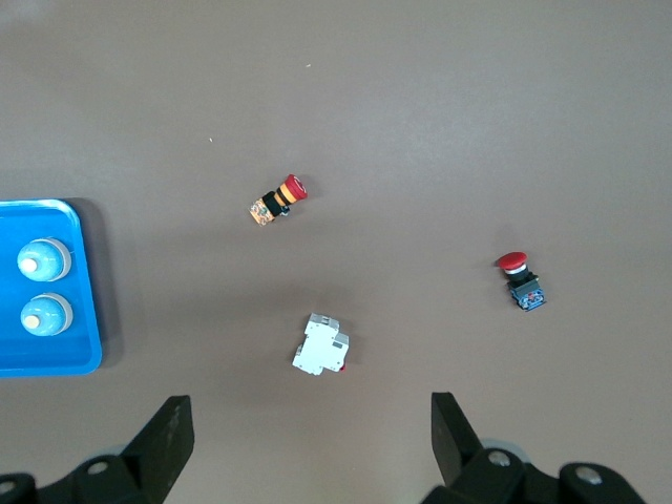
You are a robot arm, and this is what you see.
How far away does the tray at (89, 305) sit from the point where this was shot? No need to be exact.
58 cm
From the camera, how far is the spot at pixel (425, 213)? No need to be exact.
57 cm
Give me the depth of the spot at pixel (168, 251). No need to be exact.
60 cm
